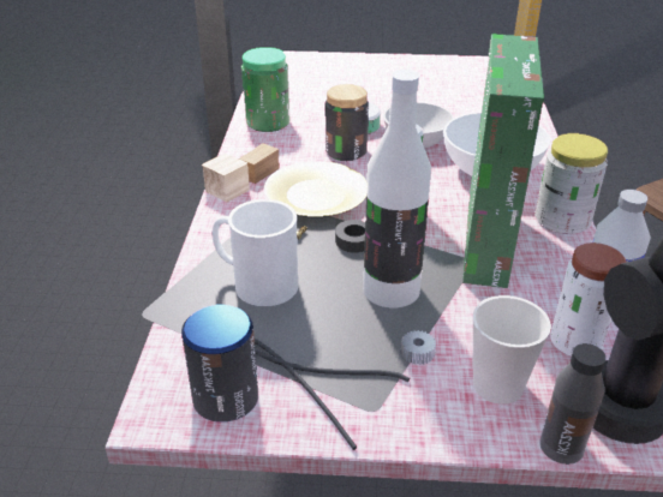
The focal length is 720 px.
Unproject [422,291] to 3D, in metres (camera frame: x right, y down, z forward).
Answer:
(0.121, 0.057, 0.959)

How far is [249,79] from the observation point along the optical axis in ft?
4.19

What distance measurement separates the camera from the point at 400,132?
80.9 cm

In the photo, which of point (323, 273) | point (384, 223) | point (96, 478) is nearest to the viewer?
point (384, 223)

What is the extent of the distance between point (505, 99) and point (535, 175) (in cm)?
42.3

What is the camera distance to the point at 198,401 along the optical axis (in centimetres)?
76.6

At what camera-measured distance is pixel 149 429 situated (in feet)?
2.53

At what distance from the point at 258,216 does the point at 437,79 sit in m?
0.74

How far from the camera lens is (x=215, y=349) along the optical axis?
0.71 meters

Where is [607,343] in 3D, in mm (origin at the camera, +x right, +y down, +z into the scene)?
(337, 117, 879)

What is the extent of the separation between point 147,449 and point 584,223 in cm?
68.7

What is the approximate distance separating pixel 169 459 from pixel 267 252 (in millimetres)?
267

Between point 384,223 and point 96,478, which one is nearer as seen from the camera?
point 384,223

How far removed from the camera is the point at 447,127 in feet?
3.97

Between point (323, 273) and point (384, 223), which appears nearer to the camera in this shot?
point (384, 223)

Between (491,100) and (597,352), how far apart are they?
308mm

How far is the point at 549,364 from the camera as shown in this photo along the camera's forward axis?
85.0 centimetres

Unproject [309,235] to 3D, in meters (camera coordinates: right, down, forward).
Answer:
(-0.033, -0.019, 1.062)

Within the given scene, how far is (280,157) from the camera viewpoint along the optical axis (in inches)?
49.41

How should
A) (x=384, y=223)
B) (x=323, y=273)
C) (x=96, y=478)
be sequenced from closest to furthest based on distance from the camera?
(x=384, y=223) → (x=323, y=273) → (x=96, y=478)

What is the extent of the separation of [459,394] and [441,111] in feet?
2.13

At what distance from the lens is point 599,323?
2.689ft
